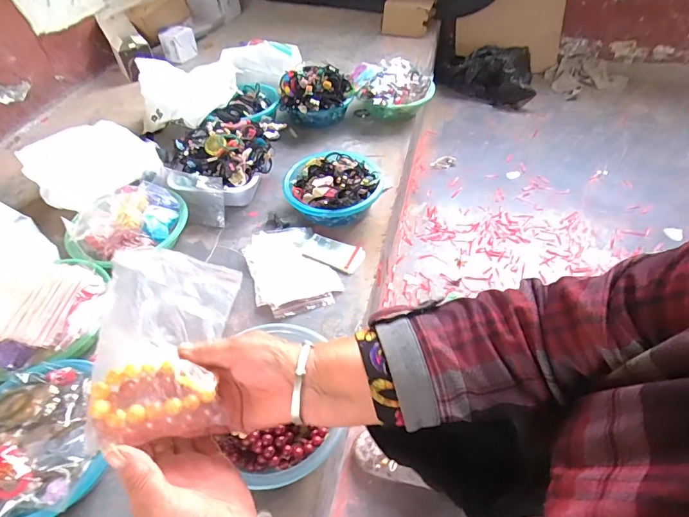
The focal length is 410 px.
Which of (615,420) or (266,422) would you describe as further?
(266,422)

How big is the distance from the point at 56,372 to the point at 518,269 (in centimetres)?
101.6

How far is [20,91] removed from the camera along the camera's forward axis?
1287mm

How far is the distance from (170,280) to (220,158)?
621mm

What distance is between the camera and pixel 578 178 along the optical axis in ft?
4.26

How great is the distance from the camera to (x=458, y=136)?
1545 millimetres

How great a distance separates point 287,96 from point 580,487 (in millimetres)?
1142

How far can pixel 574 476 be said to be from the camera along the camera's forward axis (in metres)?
0.24

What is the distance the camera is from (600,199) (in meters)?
1.24

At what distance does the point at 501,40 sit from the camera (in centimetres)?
203.2

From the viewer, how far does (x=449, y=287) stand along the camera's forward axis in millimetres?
1034

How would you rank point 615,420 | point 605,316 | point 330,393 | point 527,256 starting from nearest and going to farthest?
point 615,420 → point 605,316 → point 330,393 → point 527,256

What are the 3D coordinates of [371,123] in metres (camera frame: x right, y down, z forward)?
(0.082, -0.415, 1.246)

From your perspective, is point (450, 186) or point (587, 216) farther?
point (450, 186)

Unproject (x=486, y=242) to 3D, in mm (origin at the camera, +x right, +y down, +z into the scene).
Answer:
(397, -46, 1133)

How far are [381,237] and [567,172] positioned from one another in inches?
31.46

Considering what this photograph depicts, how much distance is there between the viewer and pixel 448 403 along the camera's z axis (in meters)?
0.32

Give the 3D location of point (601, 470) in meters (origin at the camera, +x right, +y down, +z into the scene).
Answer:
(0.142, 0.117, 0.225)

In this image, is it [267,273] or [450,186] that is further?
[450,186]

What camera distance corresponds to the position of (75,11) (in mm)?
1470

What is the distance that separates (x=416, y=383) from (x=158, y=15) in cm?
178.9

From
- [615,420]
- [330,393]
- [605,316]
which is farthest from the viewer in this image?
[330,393]

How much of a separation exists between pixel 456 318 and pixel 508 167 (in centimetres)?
118.7
